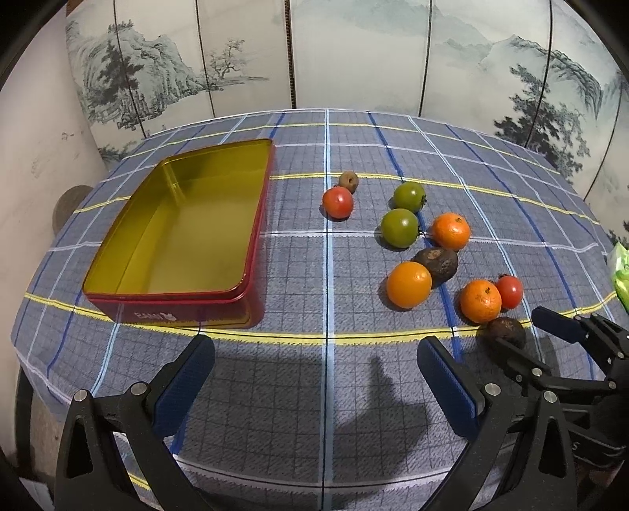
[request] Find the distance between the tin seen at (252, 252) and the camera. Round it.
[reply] about 16 cm
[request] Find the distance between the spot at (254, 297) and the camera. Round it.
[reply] about 16 cm
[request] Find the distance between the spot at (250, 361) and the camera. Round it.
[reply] about 16 cm
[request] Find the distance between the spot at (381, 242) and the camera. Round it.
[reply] about 23 cm
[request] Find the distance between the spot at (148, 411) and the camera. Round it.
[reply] about 5 cm
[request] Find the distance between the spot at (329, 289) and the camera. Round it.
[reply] about 20 cm
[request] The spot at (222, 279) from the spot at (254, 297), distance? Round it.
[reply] about 6 cm
